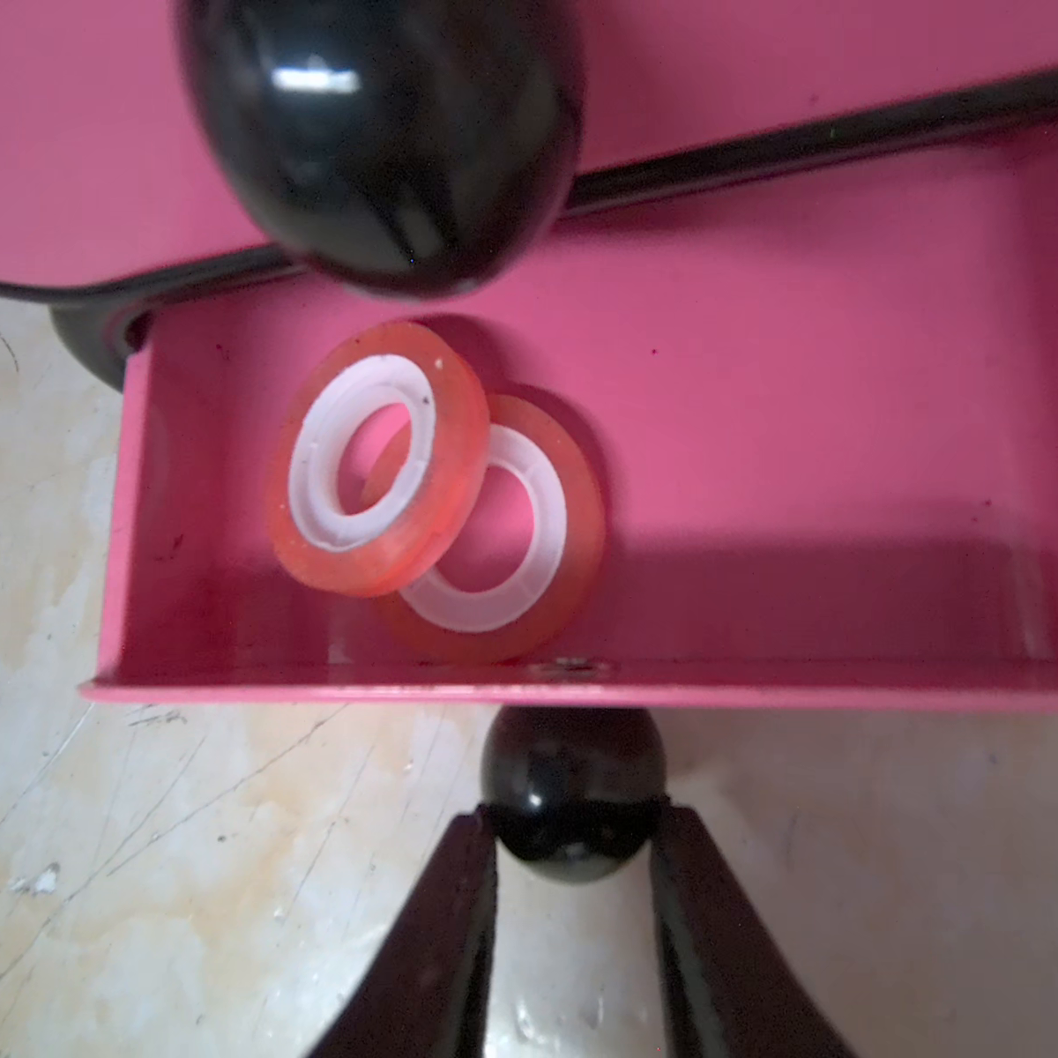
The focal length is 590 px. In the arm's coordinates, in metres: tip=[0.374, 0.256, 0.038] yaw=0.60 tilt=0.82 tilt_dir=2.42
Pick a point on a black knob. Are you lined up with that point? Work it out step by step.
Black knob: pixel (570, 765)
Going straight down, the gripper lands at: (568, 860)
Error right in the image: about 0.003 m
Error up in the image: about 0.014 m
Image right, in the arm's axes = (cos(yaw), sin(yaw)) = (cos(0.60), sin(0.60)) = (0.825, 0.565)
Image up, in the arm's axes = (-sin(yaw), cos(yaw)) = (-0.565, 0.825)
Move = error right * image right + error up * image up = 0.003 * (0.825, 0.565) + 0.014 * (-0.565, 0.825) = (-0.005, 0.013) m
Target = tip + move = (0.374, 0.256) + (-0.005, 0.013) = (0.369, 0.269) m
Length of the move = sqrt((-0.005)^2 + 0.013^2) = 0.014 m
Lined up (within 0.02 m)? 0.014 < 0.02, so yes
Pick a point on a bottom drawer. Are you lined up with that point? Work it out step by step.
Bottom drawer: pixel (864, 368)
Going straight down, the gripper lands at: (568, 860)
Error right in the image: about 0.055 m
Error up in the image: about 0.076 m
Image right, in the arm's axes = (cos(yaw), sin(yaw)) = (cos(0.60), sin(0.60)) = (0.825, 0.565)
Image up, in the arm's axes = (-sin(yaw), cos(yaw)) = (-0.565, 0.825)
Move = error right * image right + error up * image up = 0.055 * (0.825, 0.565) + 0.076 * (-0.565, 0.825) = (0.002, 0.094) m
Target = tip + move = (0.374, 0.256) + (0.002, 0.094) = (0.376, 0.350) m
Length of the move = sqrt(0.002^2 + 0.094^2) = 0.094 m
Lined up (within 0.02 m)? 0.094 >= 0.02, so no
